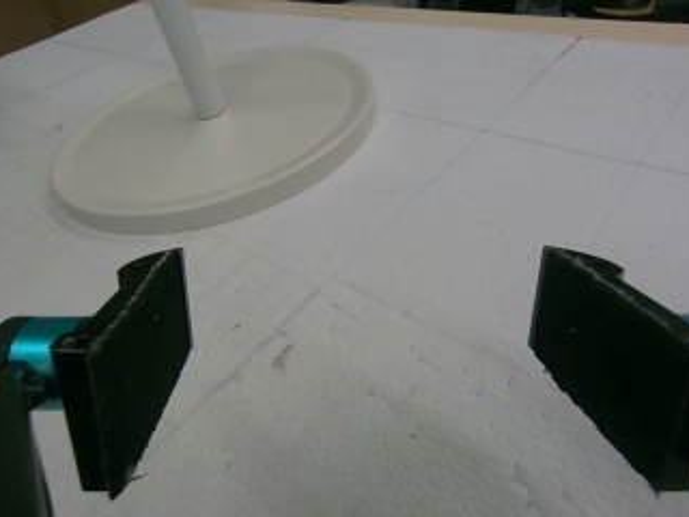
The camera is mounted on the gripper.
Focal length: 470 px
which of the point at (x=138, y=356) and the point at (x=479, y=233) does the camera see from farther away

the point at (x=479, y=233)

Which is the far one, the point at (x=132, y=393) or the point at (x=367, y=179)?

the point at (x=367, y=179)

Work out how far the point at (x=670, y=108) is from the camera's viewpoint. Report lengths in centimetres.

23.8 centimeters

